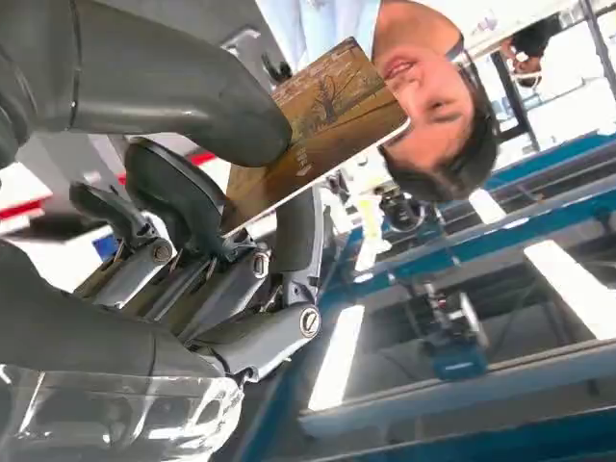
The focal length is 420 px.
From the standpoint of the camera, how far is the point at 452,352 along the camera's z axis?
6.746ft

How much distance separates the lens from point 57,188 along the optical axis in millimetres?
1243

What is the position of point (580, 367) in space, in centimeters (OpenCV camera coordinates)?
(125.8, 63.2, 197.8)

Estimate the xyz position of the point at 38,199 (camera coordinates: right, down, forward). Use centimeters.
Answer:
(-85.6, -9.9, 126.9)

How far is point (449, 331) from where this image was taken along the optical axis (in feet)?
6.841

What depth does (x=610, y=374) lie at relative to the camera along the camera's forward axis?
1.955 metres

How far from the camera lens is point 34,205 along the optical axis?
1.273m

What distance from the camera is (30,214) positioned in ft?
4.121

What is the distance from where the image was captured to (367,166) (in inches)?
76.63

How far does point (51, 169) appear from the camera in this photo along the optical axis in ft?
4.006

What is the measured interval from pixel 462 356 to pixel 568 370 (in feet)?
1.598

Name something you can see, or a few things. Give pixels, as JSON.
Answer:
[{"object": "card", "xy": [313, 119]}]
